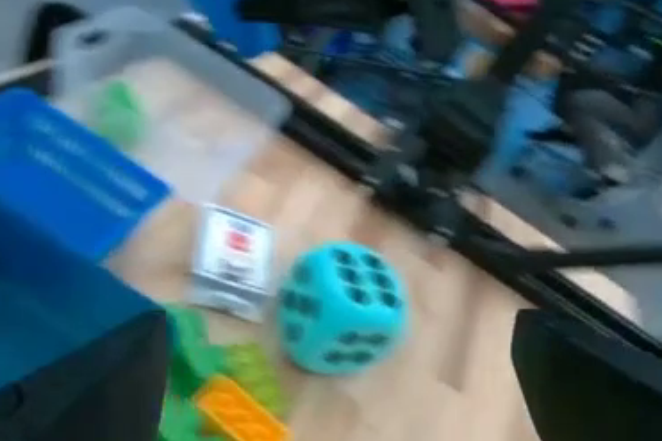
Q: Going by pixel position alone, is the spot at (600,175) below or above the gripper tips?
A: Above
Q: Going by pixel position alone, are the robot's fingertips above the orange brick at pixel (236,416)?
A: Yes
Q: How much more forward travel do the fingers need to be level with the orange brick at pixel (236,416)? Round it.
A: 0.23 meters
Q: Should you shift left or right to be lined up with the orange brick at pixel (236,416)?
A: Left
